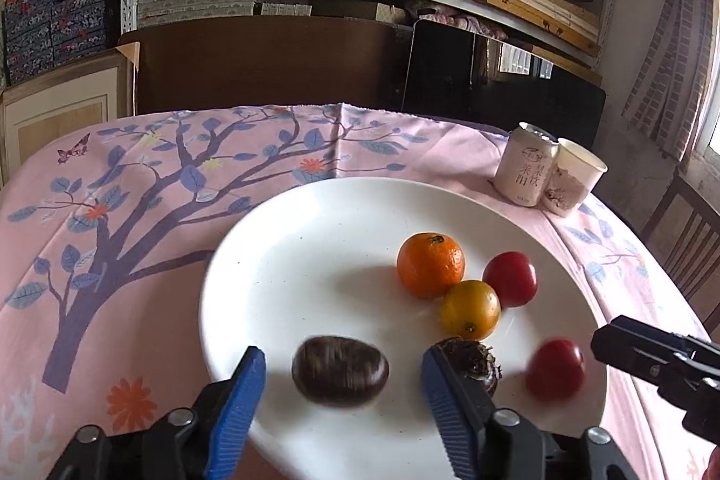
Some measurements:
The span of the dark brown fruit near (333, 370) along its longest direction is 0.042 m.
When the white plate near (306, 265) and the dark brown fruit near (333, 370) are compared by distance to the camera, the closer is the dark brown fruit.
Seen from the camera, the yellow fruit near (471, 304) lies at a depth of 0.175 m.
